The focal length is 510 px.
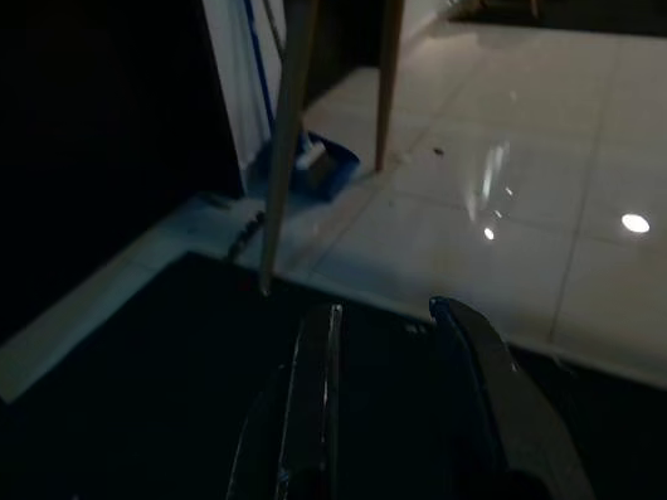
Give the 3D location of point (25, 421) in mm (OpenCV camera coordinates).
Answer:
(-588, 327, 1000)

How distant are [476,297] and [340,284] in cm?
31.6

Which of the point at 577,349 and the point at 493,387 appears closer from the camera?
the point at 493,387

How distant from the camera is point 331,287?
122.1 centimetres

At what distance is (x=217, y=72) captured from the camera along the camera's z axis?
4.301 ft

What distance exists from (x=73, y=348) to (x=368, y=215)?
31.09 inches

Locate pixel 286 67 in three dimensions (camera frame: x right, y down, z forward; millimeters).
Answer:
(-83, -322, 906)

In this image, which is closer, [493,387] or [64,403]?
[493,387]

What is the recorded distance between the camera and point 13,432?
986 mm

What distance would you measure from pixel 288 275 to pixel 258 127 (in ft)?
1.658

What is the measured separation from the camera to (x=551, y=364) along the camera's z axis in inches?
39.29

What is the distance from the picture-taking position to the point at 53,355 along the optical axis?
1120 mm

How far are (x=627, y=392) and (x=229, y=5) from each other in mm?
1245

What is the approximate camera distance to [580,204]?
139.8cm

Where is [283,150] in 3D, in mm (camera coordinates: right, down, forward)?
(-96, -192, 991)

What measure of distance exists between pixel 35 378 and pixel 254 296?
1.559 ft

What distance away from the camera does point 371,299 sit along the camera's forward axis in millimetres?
1181

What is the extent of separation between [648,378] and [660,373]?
27mm

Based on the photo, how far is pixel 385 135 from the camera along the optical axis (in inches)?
59.50

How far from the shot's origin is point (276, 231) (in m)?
1.118
